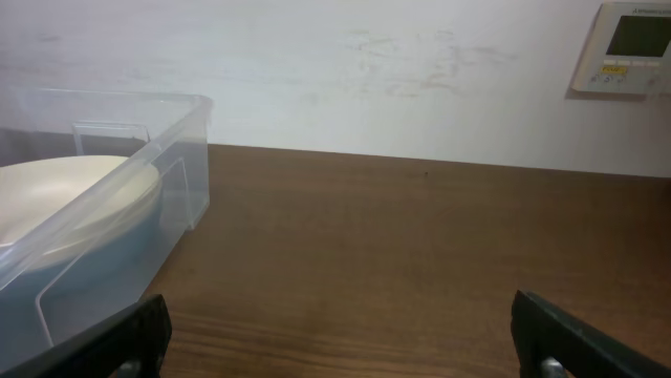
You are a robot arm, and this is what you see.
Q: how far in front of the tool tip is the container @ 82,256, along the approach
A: 11.2 cm
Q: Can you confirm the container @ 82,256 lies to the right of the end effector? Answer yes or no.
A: No
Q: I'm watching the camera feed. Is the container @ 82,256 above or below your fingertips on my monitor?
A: Above
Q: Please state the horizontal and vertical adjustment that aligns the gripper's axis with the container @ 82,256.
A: Left by 16.7 cm, down by 6.4 cm
